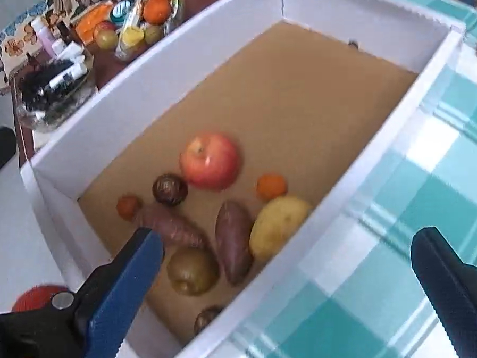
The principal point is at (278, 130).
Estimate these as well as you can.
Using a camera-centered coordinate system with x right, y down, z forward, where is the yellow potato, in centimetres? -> (0.0, 6.4, 27.7)
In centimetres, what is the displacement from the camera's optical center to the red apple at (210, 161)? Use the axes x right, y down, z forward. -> (-7.7, 2.2, 33.7)
